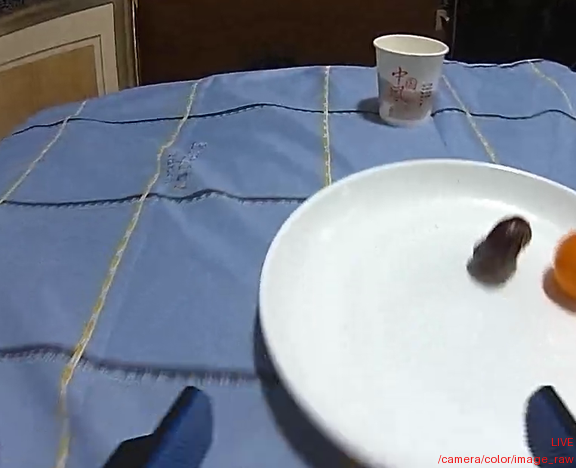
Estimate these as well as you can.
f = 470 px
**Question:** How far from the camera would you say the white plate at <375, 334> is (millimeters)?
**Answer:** Somewhere near 244 mm.

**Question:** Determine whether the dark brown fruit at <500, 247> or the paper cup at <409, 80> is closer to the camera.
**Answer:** It looks like the dark brown fruit is nearer.

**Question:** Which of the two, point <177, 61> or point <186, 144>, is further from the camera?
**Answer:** That would be point <177, 61>.

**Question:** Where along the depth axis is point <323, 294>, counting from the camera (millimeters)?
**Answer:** I'd estimate 257 mm.

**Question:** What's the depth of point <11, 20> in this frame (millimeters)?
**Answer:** Close to 1064 mm.

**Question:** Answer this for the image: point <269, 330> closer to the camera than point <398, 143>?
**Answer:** yep

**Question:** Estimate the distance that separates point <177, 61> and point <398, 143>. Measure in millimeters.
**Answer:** About 958 mm apart.

